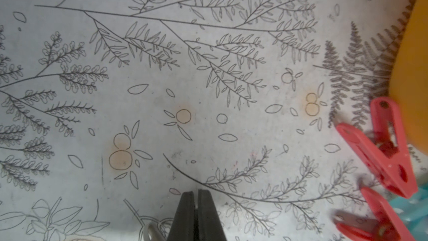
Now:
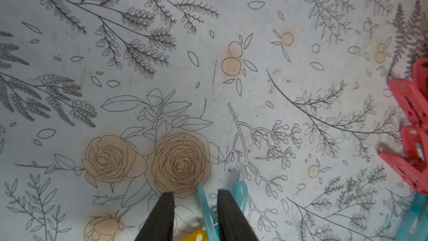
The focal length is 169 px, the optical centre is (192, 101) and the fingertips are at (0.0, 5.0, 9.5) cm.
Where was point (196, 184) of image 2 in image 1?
out of view
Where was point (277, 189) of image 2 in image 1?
out of view
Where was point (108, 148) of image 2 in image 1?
out of view
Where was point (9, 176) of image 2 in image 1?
out of view
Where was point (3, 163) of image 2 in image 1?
out of view
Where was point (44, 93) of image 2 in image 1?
out of view
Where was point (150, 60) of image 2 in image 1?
[28, 172]
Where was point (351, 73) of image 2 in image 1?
[276, 136]
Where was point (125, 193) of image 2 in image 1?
out of view
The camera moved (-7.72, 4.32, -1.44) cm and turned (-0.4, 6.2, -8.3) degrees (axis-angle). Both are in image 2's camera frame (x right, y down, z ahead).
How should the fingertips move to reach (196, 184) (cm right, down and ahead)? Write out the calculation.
Match in image 1: out of view, so can't triangulate
Estimated depth: about 10.4 cm
Right of the camera: about 0.3 cm
Down from the camera: about 4.8 cm
From the fingertips = (right, down, depth) - fingertips = (0.3, 4.8, 10.4) - (0.0, 5.0, 9.5) = (0.3, -0.2, 0.9) cm
Between the fingers? maybe
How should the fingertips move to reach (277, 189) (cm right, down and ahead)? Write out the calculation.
Match in image 1: out of view, so can't triangulate
Estimated depth: about 11.5 cm
Right of the camera: about 5.8 cm
Down from the camera: about 5.6 cm
From the fingertips = (right, down, depth) - fingertips = (5.8, 5.6, 11.5) - (0.0, 5.0, 9.5) = (5.8, 0.6, 2.0) cm
Between the fingers? no
